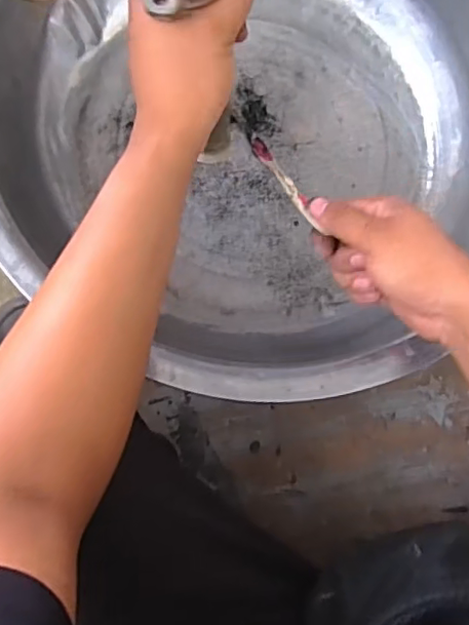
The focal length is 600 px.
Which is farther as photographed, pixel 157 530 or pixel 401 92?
pixel 401 92

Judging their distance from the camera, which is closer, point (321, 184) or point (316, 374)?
point (316, 374)

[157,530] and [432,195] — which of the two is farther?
[432,195]

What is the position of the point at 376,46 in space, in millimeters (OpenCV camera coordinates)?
(152, -285, 627)

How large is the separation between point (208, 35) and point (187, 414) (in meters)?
0.35

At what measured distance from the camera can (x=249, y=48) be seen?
619 millimetres

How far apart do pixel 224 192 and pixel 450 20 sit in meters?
0.27

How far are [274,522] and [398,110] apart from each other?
1.439 ft

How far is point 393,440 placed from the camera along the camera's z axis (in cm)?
59.7

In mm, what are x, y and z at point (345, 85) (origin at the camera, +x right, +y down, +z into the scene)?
(118, -242, 625)

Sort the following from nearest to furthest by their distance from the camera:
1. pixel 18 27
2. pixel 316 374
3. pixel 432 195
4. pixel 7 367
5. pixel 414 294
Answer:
1. pixel 7 367
2. pixel 414 294
3. pixel 316 374
4. pixel 18 27
5. pixel 432 195

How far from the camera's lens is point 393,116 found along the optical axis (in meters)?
0.62

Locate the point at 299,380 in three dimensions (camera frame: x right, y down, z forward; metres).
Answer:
(0.049, 0.050, 0.449)

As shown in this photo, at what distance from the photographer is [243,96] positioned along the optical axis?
61.6 cm

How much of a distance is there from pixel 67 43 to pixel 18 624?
50.4cm

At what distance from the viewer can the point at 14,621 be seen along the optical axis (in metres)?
0.24

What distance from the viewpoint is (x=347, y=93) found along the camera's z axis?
0.63 metres

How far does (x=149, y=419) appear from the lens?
1.900 feet

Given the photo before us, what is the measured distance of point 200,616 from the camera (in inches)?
15.78

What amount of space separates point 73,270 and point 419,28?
456mm

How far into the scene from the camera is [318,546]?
0.57 metres

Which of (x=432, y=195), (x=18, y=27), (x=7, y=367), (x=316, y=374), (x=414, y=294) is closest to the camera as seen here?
(x=7, y=367)

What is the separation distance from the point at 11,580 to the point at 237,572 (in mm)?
200
